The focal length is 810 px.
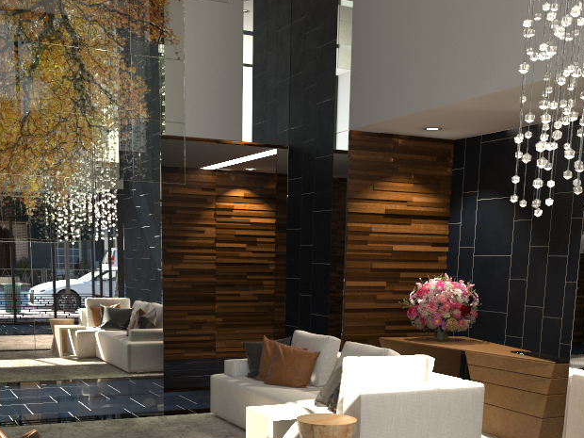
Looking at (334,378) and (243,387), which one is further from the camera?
(243,387)

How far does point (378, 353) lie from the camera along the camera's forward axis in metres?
6.31

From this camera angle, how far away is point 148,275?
29.7 ft

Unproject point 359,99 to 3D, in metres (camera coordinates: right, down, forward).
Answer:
(0.66, -1.12, 8.52)

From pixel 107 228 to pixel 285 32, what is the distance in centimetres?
301

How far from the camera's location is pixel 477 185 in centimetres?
882

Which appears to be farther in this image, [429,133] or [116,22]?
[429,133]

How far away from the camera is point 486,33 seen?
6.85 m

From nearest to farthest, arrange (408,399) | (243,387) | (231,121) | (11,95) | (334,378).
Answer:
1. (408,399)
2. (334,378)
3. (243,387)
4. (11,95)
5. (231,121)

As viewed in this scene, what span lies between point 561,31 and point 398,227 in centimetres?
507

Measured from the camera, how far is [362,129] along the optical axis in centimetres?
862

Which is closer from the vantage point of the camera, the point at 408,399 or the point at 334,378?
the point at 408,399

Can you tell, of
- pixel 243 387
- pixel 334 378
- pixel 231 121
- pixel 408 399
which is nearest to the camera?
pixel 408 399

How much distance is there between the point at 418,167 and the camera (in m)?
9.03

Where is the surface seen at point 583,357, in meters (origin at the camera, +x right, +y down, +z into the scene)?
(2.02, 0.94, 5.60)

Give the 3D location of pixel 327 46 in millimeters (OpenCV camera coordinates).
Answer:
(361, -1712, 9154)

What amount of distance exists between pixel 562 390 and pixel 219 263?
690cm

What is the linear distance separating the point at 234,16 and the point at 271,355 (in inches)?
161

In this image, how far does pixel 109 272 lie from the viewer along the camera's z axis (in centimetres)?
887

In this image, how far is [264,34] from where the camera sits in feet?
32.1

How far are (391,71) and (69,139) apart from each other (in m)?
3.01

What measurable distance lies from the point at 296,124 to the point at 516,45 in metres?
3.59

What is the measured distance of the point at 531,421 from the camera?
6.59 metres
